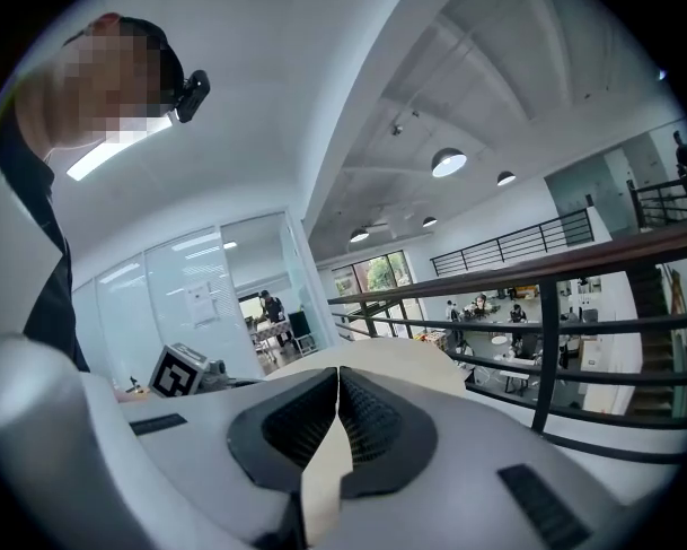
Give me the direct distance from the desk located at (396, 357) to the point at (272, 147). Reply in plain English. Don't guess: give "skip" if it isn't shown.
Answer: The point at (272, 147) lies at a distance from the desk located at (396, 357) of about 3.13 meters.
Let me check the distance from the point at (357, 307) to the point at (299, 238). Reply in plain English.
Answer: The segment joining the point at (357, 307) and the point at (299, 238) has a length of 4.13 meters.
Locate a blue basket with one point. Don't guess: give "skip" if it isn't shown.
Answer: skip
